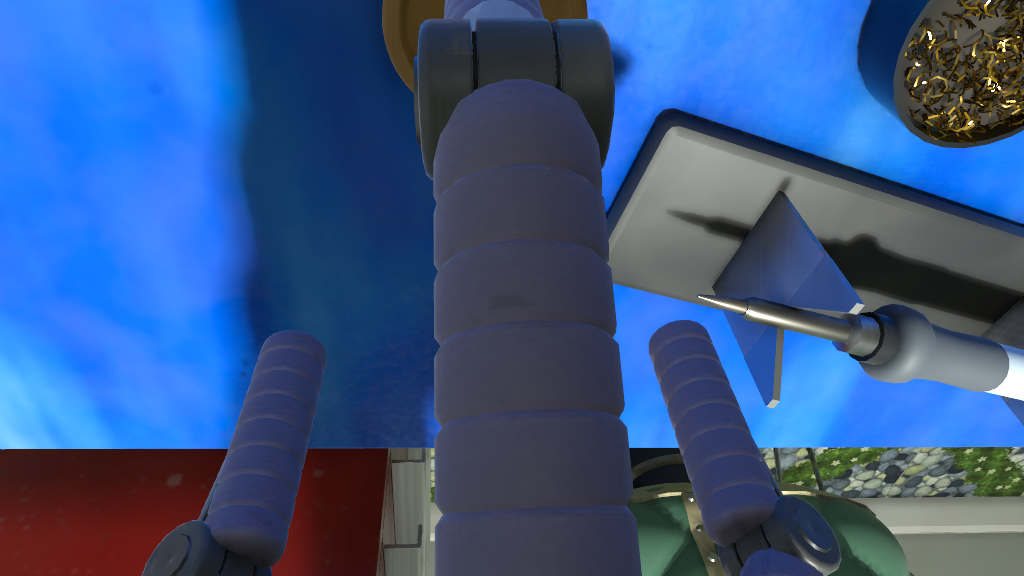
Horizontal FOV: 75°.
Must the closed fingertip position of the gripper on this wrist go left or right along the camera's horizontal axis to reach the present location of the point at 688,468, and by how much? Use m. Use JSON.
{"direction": "right", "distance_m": 0.037}

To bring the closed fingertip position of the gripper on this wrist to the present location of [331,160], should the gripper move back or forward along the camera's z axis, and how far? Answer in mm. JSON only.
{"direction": "forward", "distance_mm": 120}

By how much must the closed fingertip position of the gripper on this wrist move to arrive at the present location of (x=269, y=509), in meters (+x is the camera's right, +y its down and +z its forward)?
(-0.037, 0.040, -0.017)

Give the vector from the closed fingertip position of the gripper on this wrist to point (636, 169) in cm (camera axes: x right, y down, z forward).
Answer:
(5.1, -4.2, 12.4)

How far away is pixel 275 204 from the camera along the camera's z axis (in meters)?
0.26

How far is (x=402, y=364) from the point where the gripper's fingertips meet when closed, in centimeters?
20.0

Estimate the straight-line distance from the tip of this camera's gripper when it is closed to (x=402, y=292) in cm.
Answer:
16.8

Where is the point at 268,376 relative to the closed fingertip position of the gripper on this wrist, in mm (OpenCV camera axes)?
(-44, 20, 2)

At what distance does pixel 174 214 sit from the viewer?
261 mm

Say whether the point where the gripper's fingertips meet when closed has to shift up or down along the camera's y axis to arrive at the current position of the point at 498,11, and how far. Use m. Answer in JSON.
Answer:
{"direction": "up", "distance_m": 0.027}

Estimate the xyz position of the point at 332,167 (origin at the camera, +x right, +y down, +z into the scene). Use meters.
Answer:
(-0.067, -0.045, 0.253)

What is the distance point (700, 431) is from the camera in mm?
128

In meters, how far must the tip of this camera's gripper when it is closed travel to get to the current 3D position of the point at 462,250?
0.08

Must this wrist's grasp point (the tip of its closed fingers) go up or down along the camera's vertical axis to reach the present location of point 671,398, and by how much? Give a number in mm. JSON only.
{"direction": "down", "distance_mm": 25}

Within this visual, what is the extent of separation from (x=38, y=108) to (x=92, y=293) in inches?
3.28

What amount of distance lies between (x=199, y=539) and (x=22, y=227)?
21.7 cm

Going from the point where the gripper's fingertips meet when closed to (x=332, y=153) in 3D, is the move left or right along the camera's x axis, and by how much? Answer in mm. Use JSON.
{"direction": "left", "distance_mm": 62}

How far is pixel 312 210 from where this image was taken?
0.866 feet

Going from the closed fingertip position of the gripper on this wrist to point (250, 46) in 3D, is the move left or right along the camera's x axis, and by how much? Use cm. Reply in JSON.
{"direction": "left", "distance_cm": 8.2}

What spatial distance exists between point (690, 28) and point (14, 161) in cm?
24.4
